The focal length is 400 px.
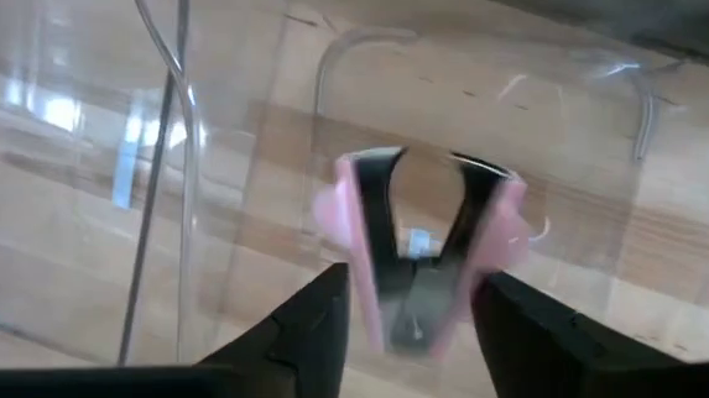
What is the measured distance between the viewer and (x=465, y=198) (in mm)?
180

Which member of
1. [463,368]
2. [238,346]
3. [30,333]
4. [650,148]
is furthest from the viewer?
[30,333]

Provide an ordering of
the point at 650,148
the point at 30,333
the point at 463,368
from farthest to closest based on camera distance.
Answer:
the point at 30,333 → the point at 463,368 → the point at 650,148

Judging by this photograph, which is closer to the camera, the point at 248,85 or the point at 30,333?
the point at 248,85

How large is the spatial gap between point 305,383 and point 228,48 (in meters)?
0.167

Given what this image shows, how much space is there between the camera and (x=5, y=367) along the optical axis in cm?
23.8

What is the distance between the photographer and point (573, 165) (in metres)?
0.170

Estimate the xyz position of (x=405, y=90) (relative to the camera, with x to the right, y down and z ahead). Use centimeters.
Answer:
(2.3, -4.8, 17.7)

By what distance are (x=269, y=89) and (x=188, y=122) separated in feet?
0.142

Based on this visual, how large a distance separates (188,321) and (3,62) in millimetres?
158

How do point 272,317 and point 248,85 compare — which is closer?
point 272,317

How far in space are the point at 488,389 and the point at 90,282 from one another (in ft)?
0.709

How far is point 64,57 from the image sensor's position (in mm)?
202

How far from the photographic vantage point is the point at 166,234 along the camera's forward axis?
20.8cm

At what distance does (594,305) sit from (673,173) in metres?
0.068

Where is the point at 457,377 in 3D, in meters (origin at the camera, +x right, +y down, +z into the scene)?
(0.052, 0.090, 0.195)

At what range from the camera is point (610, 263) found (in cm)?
17.5

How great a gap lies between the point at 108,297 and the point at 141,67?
122mm

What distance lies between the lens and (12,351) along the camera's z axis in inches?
9.29

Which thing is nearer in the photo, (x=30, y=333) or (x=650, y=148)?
(x=650, y=148)

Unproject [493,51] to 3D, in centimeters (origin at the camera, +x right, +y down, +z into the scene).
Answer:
(5.9, -6.3, 16.9)

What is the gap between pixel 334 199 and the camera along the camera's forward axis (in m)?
0.188

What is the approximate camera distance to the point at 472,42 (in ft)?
0.556
